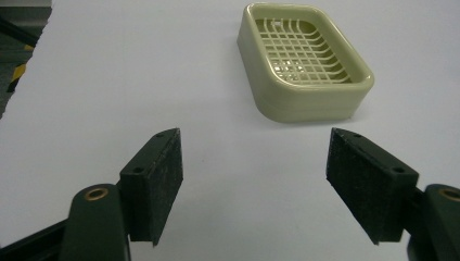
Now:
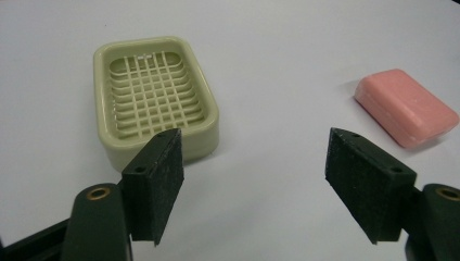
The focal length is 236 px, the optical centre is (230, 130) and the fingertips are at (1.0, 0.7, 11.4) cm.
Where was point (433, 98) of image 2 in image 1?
out of view
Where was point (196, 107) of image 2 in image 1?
[340, 71]
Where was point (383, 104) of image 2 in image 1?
out of view
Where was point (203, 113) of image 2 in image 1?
[350, 77]
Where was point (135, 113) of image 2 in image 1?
[283, 67]
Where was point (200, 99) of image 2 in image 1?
[346, 64]
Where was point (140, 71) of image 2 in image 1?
[278, 33]
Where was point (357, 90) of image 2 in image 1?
out of view
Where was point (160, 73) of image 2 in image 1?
[296, 38]
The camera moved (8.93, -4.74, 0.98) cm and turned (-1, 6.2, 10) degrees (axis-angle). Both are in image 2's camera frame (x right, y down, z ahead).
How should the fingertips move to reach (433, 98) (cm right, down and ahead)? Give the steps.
Match in image 1: out of view, so can't triangulate
Depth ≈ 21.6 cm
Right of the camera ≈ 18.8 cm
Down from the camera ≈ -3.0 cm
Offset = (right, down, depth) − fingertips = (18.8, -3.0, 21.6) − (1.0, 0.7, 11.4) = (17.8, -3.7, 10.2) cm
Would closing now pinch that exact spot? no
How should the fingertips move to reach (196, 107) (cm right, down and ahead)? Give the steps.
Match in image 1: (340, 71)
Lens distortion: small
Corrected for the turn = (340, 71) rotated by (1, -6.2, -10) degrees = (299, 54)
Shift in x = 299 − 196 = 103 px
Pixels from centre = 299 − 230 = 69 px
Depth = (focal length × move right − pixels from centre × move ahead) ÷ shift = (236 × 8.93 − 69 × 0.98) ÷ 103 = (2107.48 − 67.62) ÷ 103 = 2039.86 ÷ 103 = 19.8 cm
Right of the camera = (x − centre x) × depth ÷ focal length = (196 − 230) × 19.8 ÷ 236 = -2.9 cm
Down from the camera = (y − centre y) × depth ÷ focal length = (107 − 130) × 19.8 ÷ 236 = -1.9 cm
Offset = (right, down, depth) − fingertips = (-2.9, -1.9, 19.8) − (1.0, 0.7, 11.4) = (-3.9, -2.6, 8.4) cm
Would closing now pinch that exact spot? no
